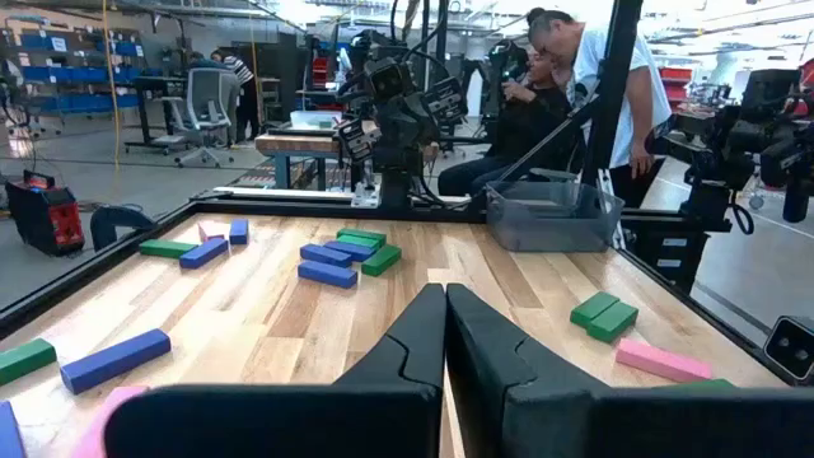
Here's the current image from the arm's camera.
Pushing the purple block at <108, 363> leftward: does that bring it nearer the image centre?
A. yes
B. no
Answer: B
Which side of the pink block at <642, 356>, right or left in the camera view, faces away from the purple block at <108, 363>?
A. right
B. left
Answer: A
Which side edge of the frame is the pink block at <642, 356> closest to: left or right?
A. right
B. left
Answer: A
